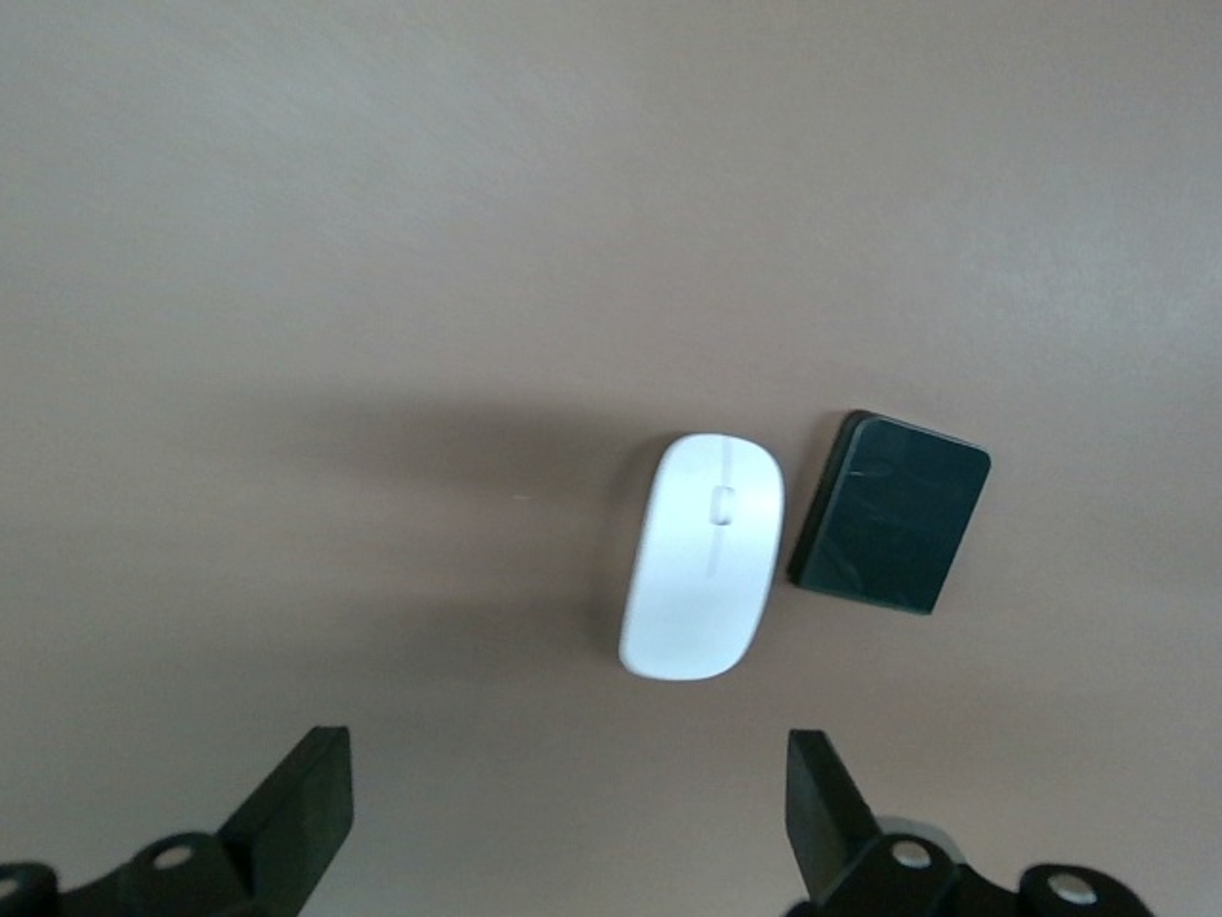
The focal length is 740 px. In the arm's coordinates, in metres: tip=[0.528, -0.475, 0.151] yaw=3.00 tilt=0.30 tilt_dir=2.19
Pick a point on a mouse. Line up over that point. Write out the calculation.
Mouse: at (701, 554)
Going straight down, the gripper lands at: (514, 508)
Error right in the image ≈ 0.076 m
Error up in the image ≈ -0.021 m
Image right, in the arm's axes = (cos(yaw), sin(yaw)) = (cos(3.00), sin(3.00)) = (-0.990, 0.141)
Image up, in the arm's axes = (-sin(yaw), cos(yaw)) = (-0.141, -0.990)
Move = error right × image right + error up × image up = 0.076 × (-0.990, 0.141) + (-0.021) × (-0.141, -0.990) = (-0.072, 0.032) m
Target = tip + move = (0.528, -0.475) + (-0.072, 0.032) = (0.456, -0.443) m
Length of the move = √((-0.072)² + 0.032²) = 0.079 m
Lined up already (within 0.02 m)? 0.079 ≥ 0.02, so no
